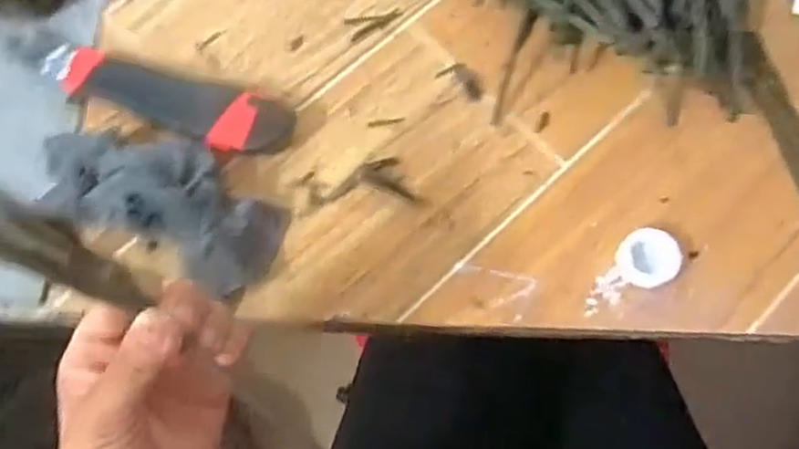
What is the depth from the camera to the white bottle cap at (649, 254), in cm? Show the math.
Edge pixels: (614, 257), (683, 257)
True span across the line of sight ≈ 4.1 cm
Span in the image = 683 - 614 = 69 px
Focal length ≈ 720 px
Distance = focal length · true span / span in the image = 720 · 4.1 / 69 = 42.8 cm
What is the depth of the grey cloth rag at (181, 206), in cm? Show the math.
Edge pixels: (47, 136), (276, 256)
True span across the line of sight ≈ 14.9 cm
Span in the image = √((276 - 47)² + (256 - 136)²) = 259 px
Distance = focal length · true span / span in the image = 720 · 14.9 / 259 = 41.4 cm
